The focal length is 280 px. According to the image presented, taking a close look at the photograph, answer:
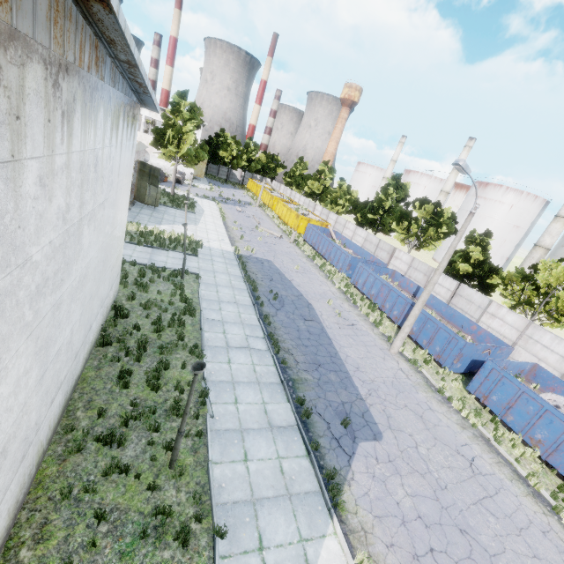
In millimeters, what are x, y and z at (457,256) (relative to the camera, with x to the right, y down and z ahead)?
(20028, -2861, 32125)

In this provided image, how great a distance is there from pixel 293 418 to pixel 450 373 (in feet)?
37.4

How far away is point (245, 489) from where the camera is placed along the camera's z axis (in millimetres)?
7277

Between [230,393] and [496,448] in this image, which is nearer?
[230,393]

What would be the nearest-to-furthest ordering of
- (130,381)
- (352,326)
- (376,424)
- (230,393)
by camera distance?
(130,381) → (230,393) → (376,424) → (352,326)

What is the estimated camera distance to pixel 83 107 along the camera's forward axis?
5.04 meters

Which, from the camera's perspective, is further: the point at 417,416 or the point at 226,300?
the point at 226,300

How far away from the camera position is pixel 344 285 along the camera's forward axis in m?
24.3

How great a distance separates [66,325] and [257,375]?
682 centimetres

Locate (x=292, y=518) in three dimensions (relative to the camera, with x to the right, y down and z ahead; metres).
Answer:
(0.25, 5.89, 7.02)

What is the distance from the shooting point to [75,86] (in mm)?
4555

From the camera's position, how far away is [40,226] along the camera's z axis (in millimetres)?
4227

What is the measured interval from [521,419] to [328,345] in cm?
916

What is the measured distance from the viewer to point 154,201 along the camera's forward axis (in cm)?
2794

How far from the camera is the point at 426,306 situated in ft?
76.4

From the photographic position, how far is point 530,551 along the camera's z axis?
8258mm

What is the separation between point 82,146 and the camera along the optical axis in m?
5.33

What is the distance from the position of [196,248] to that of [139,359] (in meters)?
12.0

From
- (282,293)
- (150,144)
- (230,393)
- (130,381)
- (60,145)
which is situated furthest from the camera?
(150,144)

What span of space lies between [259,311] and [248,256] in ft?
29.6

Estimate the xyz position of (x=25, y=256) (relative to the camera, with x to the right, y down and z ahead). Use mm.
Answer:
(-3610, -354, 3977)

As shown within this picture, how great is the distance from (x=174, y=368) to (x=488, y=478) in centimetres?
1209

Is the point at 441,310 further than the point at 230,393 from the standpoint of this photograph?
Yes
